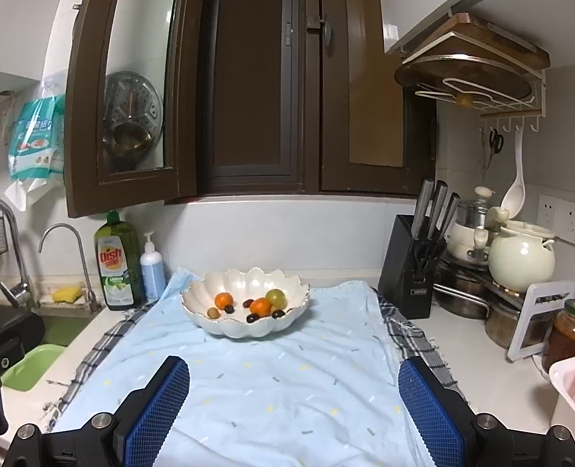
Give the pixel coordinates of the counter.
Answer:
(484, 357)

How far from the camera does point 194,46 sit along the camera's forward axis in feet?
2.148

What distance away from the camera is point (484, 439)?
0.174ft

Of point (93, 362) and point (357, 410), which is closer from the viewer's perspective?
point (357, 410)

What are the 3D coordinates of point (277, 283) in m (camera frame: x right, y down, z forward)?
(-0.025, 0.124, 0.737)

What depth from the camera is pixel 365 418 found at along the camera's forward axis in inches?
13.62

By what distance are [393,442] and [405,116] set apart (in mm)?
813

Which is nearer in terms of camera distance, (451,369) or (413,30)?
(451,369)

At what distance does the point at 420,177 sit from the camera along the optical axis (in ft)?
2.715

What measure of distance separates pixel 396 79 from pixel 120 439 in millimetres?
770

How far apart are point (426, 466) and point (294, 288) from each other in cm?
49.3

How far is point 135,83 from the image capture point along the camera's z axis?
2.083 feet

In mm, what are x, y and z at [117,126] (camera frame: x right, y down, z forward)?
(-399, -267, 596)

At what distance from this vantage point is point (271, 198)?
0.772 m

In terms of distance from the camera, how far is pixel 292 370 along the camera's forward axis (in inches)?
18.19

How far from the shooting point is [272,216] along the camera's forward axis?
76.1cm

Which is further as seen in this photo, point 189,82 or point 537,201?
point 189,82

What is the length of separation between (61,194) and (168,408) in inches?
35.34
